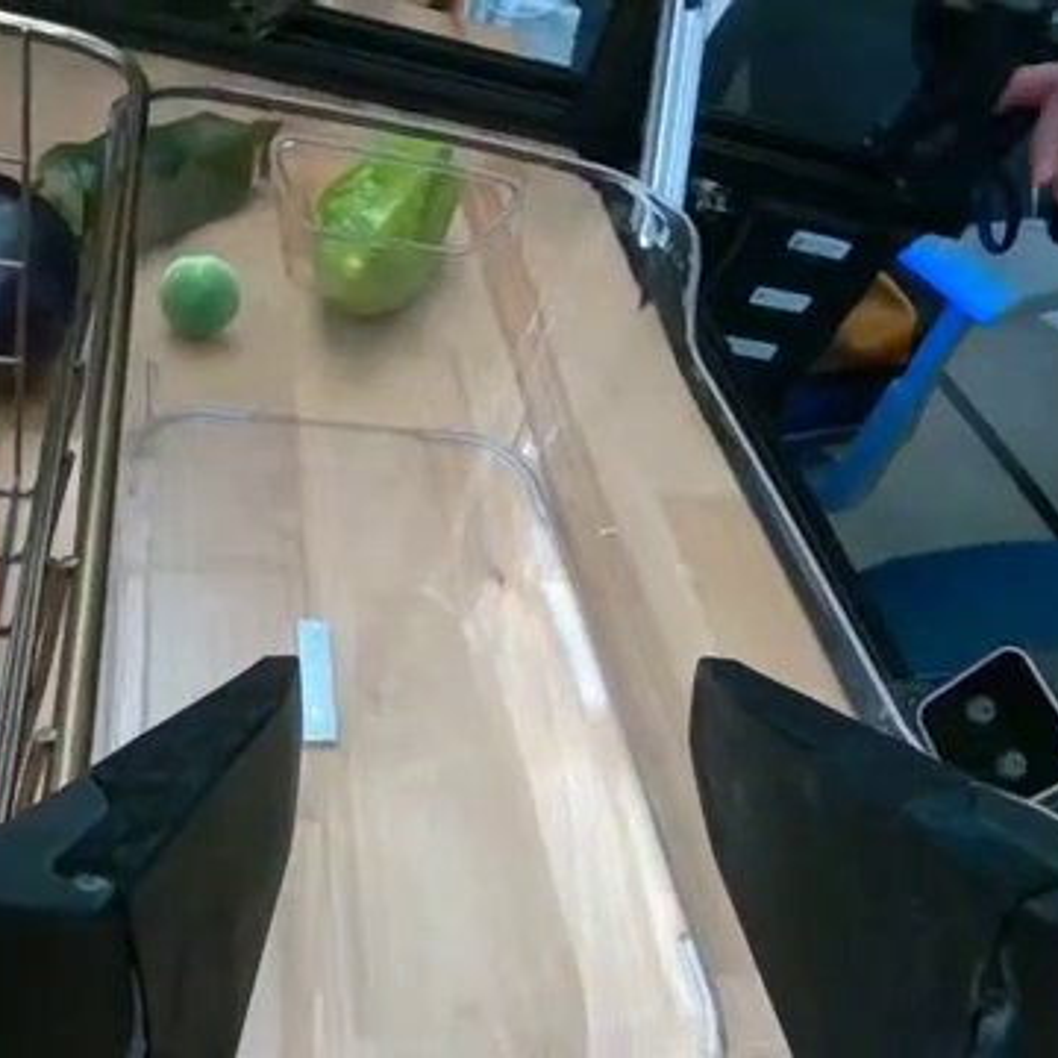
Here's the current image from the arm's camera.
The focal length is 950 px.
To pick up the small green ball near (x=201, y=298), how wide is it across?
2.9 cm.

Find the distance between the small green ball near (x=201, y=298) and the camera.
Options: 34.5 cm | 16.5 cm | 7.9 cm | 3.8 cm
34.5 cm

